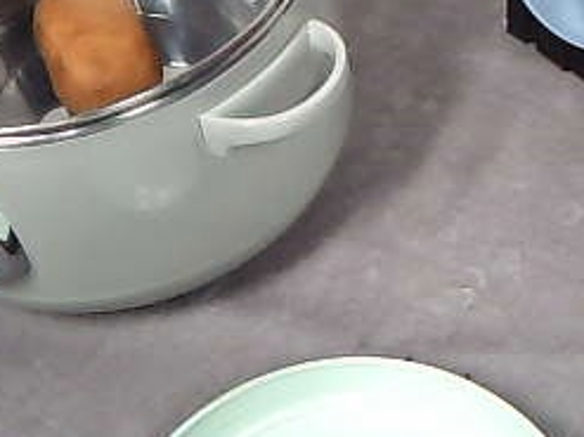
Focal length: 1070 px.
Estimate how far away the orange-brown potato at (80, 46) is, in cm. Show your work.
Real size: about 5.1 cm
Edge pixels: (44, 61), (143, 21)
Apparent size = sqrt((143 - 44)^2 + (61 - 21)^2) = 107 px
Distance from the camera = focal length * real size / apparent size = 1070 * 5.1 / 107 = 51.0 cm
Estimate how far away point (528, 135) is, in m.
0.574
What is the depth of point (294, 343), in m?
0.510
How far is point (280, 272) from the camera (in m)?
0.536
